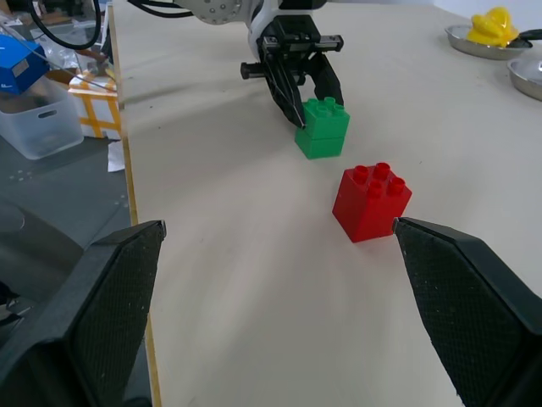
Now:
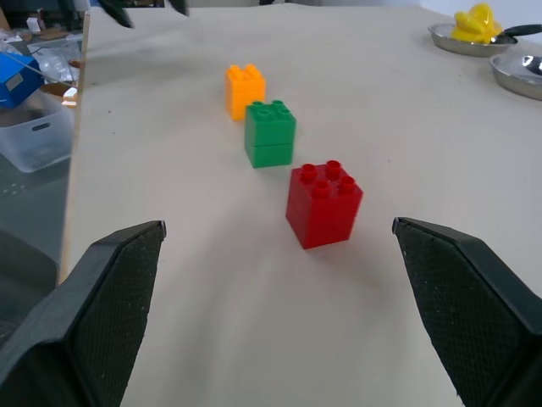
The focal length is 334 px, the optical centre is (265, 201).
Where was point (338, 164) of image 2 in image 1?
[387, 166]
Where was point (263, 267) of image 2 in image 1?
[318, 258]
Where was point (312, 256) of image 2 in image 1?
[361, 249]
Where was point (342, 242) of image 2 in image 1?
[390, 237]
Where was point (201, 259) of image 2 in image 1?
[261, 250]
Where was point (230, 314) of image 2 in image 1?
[295, 300]
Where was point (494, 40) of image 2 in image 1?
[509, 43]
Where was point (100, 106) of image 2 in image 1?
[140, 100]
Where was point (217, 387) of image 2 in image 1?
[294, 363]
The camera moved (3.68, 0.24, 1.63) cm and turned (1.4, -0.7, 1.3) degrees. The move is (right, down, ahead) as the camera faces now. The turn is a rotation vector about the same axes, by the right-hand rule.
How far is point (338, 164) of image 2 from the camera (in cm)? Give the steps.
In image 1: (387, 166)
Lens distortion: small
With the camera's turn undone = (387, 166) rotated by (-1.4, 0.7, -1.3) degrees = (391, 171)
Shift in x = 391 - 338 = 53 px
Pixels from centre = 391 - 265 = 126 px
Depth = (focal length * move right - pixels from centre * move ahead) / shift = (334 * 3.68 - 126 * 1.63) / 53 = (1229.12 - 205.38) / 53 = 1023.74 / 53 = 19.3 cm
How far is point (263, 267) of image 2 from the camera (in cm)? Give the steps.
In image 1: (318, 258)
Lens distortion: small
With the camera's turn undone = (318, 258) rotated by (-1.4, 0.7, -1.3) degrees = (324, 265)
Shift in x = 324 - 263 = 61 px
Pixels from centre = 324 - 265 = 59 px
Depth = (focal length * move right - pixels from centre * move ahead) / shift = (334 * 3.68 - 59 * 1.63) / 61 = (1229.12 - 96.17) / 61 = 1132.95 / 61 = 18.6 cm
